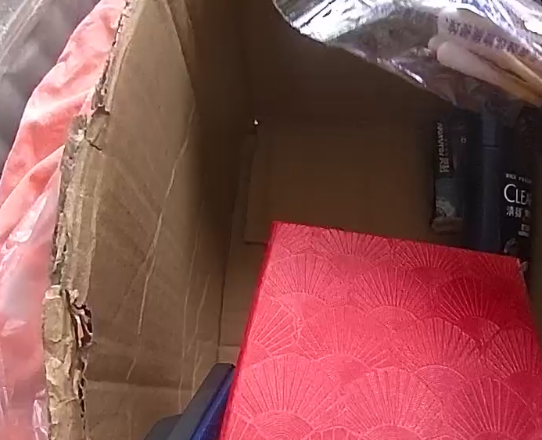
In terms of distance to the camera, which is greater: the spot at pixel 372,252 or the spot at pixel 186,167?
Options: the spot at pixel 186,167 | the spot at pixel 372,252
the spot at pixel 186,167
In terms of distance to the camera, which is greater: the spot at pixel 389,280 or the spot at pixel 309,413?
Options: the spot at pixel 309,413 | the spot at pixel 389,280
the spot at pixel 389,280
In terms of distance to the camera, which is greater: the spot at pixel 432,82 or the spot at pixel 35,366?
Options: the spot at pixel 432,82 | the spot at pixel 35,366
the spot at pixel 35,366
I'd like the distance from the camera to the spot at pixel 395,320.
Options: 17.5 cm | 9.7 cm | 31.6 cm
9.7 cm
Please give distance of the spot at pixel 186,167 from the spot at pixel 372,252.
Options: 15.7 cm | 24.5 cm | 10.0 cm | 6.4 cm
10.0 cm
